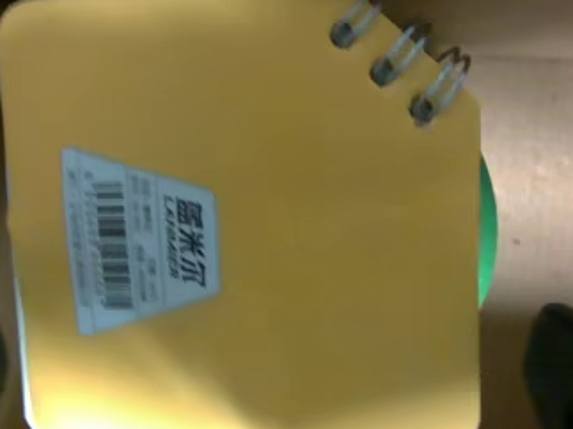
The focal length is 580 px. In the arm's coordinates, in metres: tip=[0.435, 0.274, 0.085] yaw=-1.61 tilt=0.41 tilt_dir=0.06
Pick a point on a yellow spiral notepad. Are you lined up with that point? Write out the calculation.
Yellow spiral notepad: pixel (242, 220)
Where the gripper would land: (261, 352)
Offset right in the picture ≈ -0.003 m
Offset up in the picture ≈ 0.022 m
Picture right, in the arm's axes = (cos(yaw), sin(yaw)) = (cos(-1.61), sin(-1.61)) = (-0.039, -0.999)
Picture up, in the arm's axes = (-sin(yaw), cos(yaw)) = (0.999, -0.039)
Move = offset right × picture right + offset up × picture up = -0.003 × (-0.039, -0.999) + 0.022 × (0.999, -0.039) = (0.022, 0.002) m
Target = tip + move = (0.435, 0.274) + (0.022, 0.002) = (0.457, 0.276) m
Distance to move = √(0.022² + 0.002²) = 0.022 m
Lined up (within 0.02 m)? 0.022 ≥ 0.02, so no
